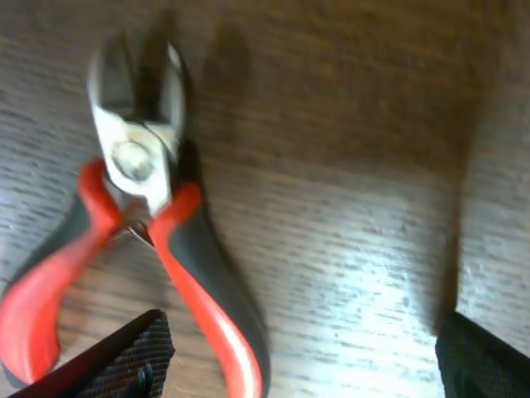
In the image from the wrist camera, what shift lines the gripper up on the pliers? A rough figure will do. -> Left: 3 centimeters, then up: 6 centimeters.
